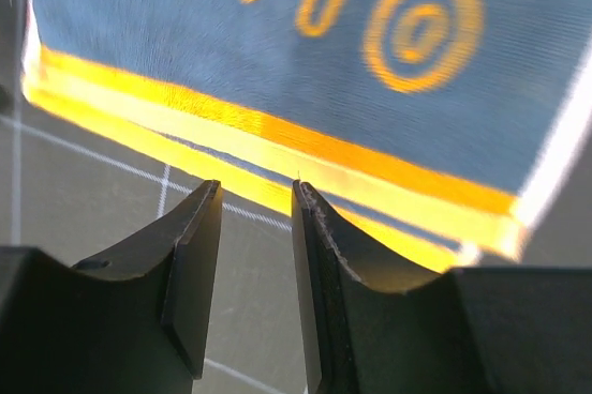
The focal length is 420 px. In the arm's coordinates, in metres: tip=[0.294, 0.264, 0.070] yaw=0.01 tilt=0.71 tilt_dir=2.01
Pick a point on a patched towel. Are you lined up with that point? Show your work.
Patched towel: at (387, 47)
Where the gripper would land, going straight down: (293, 158)
Gap right in the image ~ 0.040 m
Gap up in the image ~ 0.052 m
Image right, in the arm's axes = (cos(yaw), sin(yaw)) = (cos(0.01), sin(0.01)) = (1.000, 0.010)
Image up, in the arm's axes = (-sin(yaw), cos(yaw)) = (-0.010, 1.000)
Move = gap right * image right + gap up * image up = 0.040 * (1.000, 0.010) + 0.052 * (-0.010, 1.000) = (0.039, 0.052) m
Goal = tip + move = (0.294, 0.264) + (0.039, 0.052) = (0.333, 0.316) m
Distance to move = sqrt(0.039**2 + 0.052**2) = 0.065 m
Lined up (within 0.02 m)? 0.065 >= 0.02, so no
